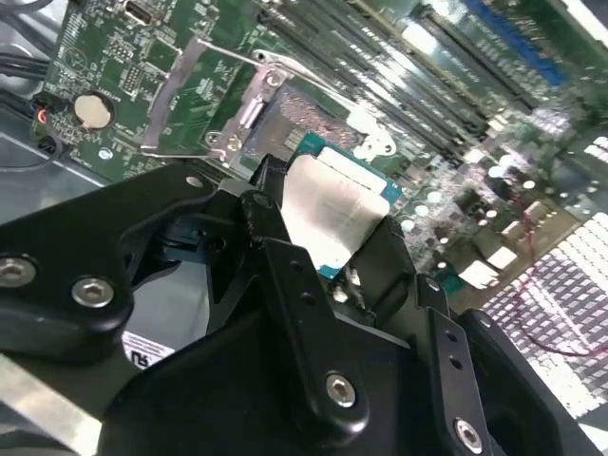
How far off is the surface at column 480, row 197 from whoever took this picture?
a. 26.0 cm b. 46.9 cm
a
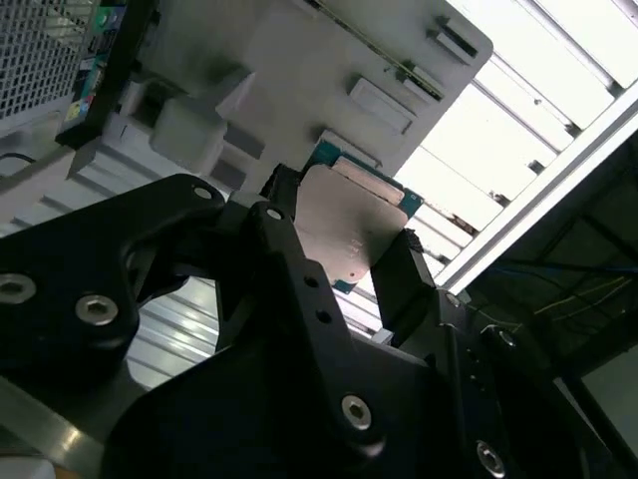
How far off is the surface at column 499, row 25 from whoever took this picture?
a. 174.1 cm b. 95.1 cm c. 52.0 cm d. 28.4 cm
d
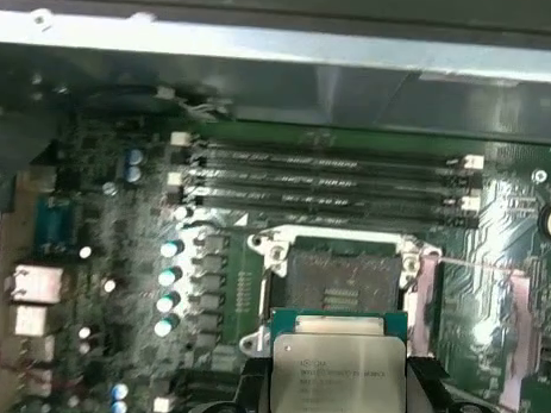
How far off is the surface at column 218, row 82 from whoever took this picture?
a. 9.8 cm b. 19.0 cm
b
